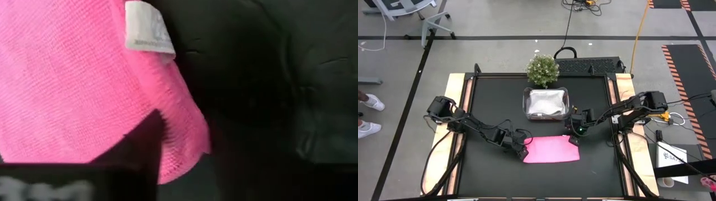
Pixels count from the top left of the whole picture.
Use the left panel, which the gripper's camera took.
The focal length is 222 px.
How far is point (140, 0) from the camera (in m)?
0.10
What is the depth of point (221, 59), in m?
0.09
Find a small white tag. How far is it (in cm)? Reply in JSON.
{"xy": [148, 29], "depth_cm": 9.2}
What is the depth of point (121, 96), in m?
0.11
